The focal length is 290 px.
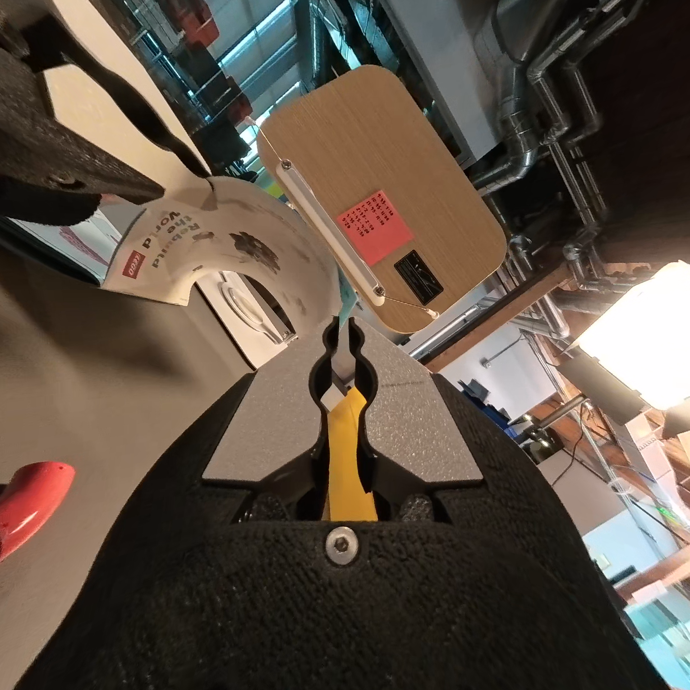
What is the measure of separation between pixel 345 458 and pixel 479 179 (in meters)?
3.367

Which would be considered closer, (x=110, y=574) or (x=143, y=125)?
(x=110, y=574)

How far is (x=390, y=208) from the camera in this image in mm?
394

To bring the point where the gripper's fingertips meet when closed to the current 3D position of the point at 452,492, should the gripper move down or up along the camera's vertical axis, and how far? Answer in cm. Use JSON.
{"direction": "down", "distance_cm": 4.5}

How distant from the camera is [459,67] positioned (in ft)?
7.625

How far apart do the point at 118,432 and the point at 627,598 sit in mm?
6581

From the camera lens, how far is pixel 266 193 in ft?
0.521

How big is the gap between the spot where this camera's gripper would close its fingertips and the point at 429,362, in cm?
291.3

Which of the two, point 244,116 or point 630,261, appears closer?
point 630,261

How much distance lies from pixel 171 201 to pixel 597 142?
333.8 cm

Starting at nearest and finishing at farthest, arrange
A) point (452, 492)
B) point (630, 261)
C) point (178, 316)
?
point (452, 492)
point (178, 316)
point (630, 261)

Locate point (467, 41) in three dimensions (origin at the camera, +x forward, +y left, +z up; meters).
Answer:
(2.283, -0.968, 2.391)

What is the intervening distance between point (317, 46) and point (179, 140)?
19.795 feet

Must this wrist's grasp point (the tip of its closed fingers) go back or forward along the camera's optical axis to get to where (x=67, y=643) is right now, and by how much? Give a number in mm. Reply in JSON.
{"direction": "back", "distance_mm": 110}

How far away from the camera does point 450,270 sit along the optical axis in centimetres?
40.5

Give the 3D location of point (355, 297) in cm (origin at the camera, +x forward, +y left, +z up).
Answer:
(17.0, -0.6, 2.8)

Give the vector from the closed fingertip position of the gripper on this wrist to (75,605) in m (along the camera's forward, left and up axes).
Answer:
(-0.106, 0.043, -0.056)

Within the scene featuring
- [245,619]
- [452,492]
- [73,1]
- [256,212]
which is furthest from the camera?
[256,212]

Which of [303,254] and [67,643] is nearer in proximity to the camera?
[67,643]

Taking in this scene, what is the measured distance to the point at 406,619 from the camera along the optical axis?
0.138 feet

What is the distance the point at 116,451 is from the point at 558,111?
3.142m

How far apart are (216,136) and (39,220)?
13.476 ft

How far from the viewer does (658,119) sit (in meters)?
1.909

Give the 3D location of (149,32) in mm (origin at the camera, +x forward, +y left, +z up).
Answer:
(2593, 1750, 2803)

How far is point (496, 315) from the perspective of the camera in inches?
112.43

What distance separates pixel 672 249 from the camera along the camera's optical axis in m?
2.103

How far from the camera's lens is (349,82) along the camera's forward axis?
393 mm
